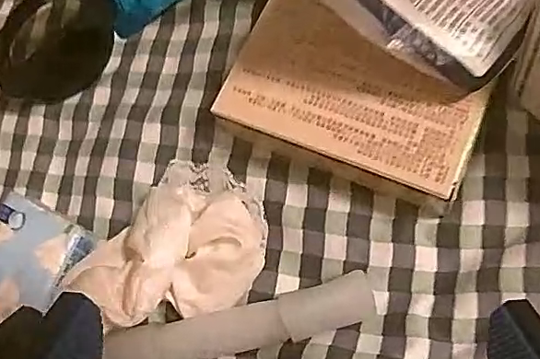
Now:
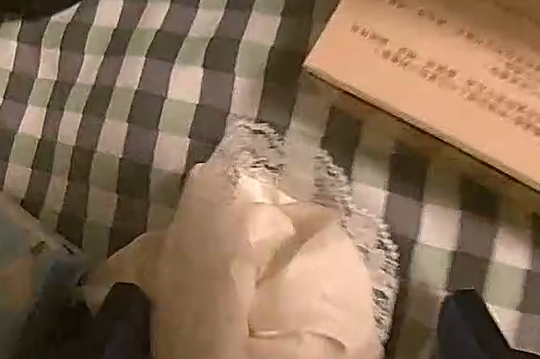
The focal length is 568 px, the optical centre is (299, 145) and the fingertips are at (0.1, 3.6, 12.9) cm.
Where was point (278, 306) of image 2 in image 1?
[204, 255]
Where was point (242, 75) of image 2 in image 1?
[183, 125]
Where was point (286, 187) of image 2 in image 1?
[208, 185]
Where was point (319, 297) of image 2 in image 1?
[227, 245]
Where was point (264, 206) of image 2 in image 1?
[195, 197]
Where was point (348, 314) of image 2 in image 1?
[244, 251]
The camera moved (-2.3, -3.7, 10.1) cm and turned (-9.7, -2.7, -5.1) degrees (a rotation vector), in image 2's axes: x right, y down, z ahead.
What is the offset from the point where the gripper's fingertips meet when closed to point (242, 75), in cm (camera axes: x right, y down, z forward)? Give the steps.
Same point in image 1: (183, 125)
Lens distortion: small
With the camera's turn undone = (183, 125) rotated by (9.7, 2.7, 5.1) degrees = (215, 19)
Shift in y = 19 - 75 = -56 px
Pixels from centre = 19 - 145 = -126 px
Depth = (focal length · move down - pixels from centre · move ahead) / shift = (568 · (-3.7) - (-126) · 10.1) / (-56) = (-2101.6 - (-1272.6)) / (-56) = -829 / (-56) = 14.8 cm
Right of the camera = (x - centre x) · depth / focal length = (242 - 299) · 14.8 / 568 = -1.5 cm
Down from the camera = (y - centre y) · depth / focal length = (75 - 145) · 14.8 / 568 = -1.8 cm
From the fingertips = (right, down, depth) - fingertips = (-1.5, -1.8, 14.8) - (0.1, 3.6, 12.9) = (-1.6, -5.4, 1.9) cm
Between the fingers? no
